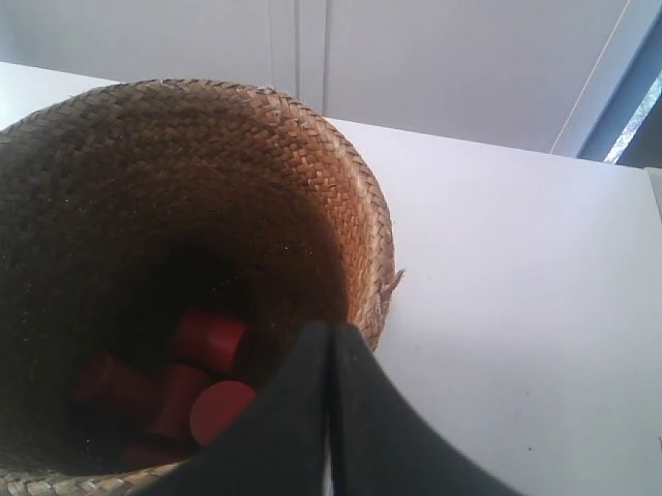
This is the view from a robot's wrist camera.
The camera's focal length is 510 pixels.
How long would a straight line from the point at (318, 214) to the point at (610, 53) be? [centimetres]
about 76.2 centimetres
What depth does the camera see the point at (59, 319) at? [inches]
about 14.7 inches
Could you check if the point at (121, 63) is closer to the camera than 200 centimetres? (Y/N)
Y
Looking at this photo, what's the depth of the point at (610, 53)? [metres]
about 0.882 metres
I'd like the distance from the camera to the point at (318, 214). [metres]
about 0.375 metres
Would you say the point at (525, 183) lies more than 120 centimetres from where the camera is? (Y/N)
N
